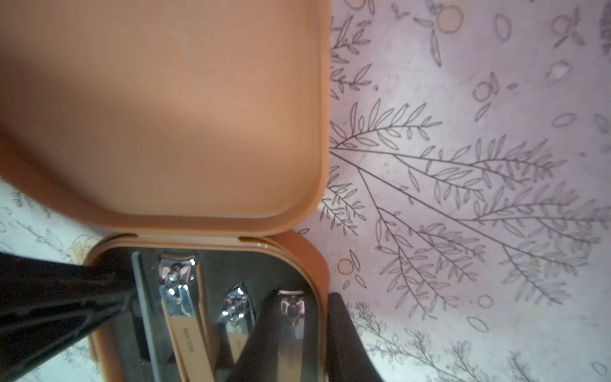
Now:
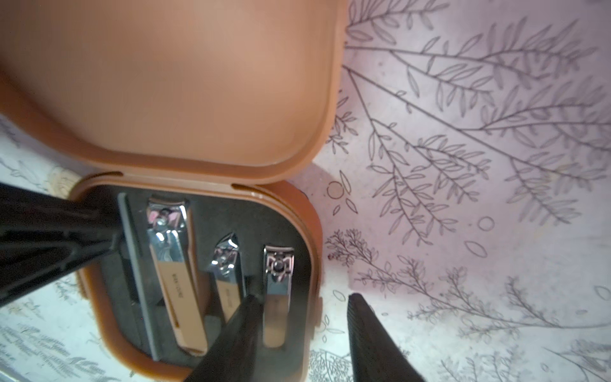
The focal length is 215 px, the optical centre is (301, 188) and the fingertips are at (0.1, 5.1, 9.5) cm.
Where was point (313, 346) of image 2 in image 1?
out of view
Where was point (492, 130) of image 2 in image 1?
[485, 221]
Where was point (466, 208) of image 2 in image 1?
[466, 287]
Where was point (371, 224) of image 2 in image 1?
[379, 298]
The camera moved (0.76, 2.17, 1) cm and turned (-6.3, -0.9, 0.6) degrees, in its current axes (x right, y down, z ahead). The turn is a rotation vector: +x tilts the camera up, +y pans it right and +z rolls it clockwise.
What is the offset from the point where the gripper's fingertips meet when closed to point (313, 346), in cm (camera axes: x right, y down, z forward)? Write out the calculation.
Match in image 1: out of view, so can't triangulate
Depth ≈ 12.1 cm
Right of the camera ≈ 0.7 cm
Down from the camera ≈ 8.3 cm
Offset = (right, down, depth) − fingertips = (0.7, 8.3, 12.1) − (0.1, 5.1, 9.5) = (0.6, 3.2, 2.6) cm
Between the fingers? no
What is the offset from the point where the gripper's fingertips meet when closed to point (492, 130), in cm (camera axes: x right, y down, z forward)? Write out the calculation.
Match in image 1: (485, 221)
Lens distortion: small, but non-square pixels can throw off triangulation
Depth ≈ 7.7 cm
Right of the camera ≈ 6.9 cm
Down from the camera ≈ -1.9 cm
Offset = (right, down, depth) − fingertips = (6.9, -1.9, 7.7) − (0.1, 5.1, 9.5) = (6.8, -7.0, -1.8) cm
Between the fingers? no
